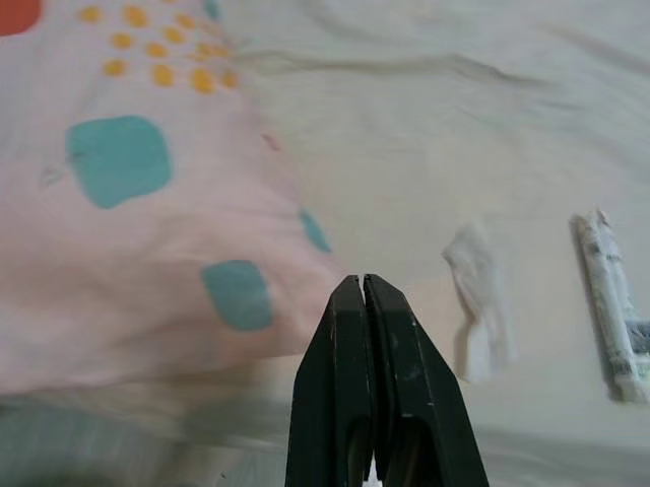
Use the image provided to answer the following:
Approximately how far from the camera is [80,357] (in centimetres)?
20.2

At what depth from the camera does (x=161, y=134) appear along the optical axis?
200mm

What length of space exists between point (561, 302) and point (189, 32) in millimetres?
325

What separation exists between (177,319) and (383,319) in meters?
0.151

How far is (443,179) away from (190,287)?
245mm

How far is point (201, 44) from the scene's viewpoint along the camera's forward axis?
24.2 cm

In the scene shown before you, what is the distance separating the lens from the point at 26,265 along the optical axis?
7.21 inches

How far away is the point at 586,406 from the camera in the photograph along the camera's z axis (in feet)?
0.975

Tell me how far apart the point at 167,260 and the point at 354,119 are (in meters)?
0.240

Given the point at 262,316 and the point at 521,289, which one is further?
the point at 521,289

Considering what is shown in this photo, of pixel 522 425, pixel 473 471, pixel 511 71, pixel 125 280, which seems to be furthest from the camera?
pixel 511 71

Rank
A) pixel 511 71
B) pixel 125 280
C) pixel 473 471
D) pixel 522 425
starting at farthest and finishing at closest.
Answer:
pixel 511 71 → pixel 522 425 → pixel 125 280 → pixel 473 471

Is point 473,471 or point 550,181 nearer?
point 473,471

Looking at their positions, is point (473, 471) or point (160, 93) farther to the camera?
point (160, 93)

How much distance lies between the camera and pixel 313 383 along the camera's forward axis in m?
0.074

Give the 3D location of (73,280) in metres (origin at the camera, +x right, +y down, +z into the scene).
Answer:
(-0.117, 0.020, 0.188)

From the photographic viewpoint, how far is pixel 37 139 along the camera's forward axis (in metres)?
0.189

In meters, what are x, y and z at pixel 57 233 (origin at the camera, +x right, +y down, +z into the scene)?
(-0.120, -0.001, 0.182)

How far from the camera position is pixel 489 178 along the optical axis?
1.199 feet

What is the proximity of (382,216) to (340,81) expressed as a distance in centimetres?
14.3

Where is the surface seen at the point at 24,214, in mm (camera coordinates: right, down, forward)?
(-135, -10, 182)

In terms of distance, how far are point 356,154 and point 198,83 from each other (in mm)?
171

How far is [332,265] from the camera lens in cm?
22.9
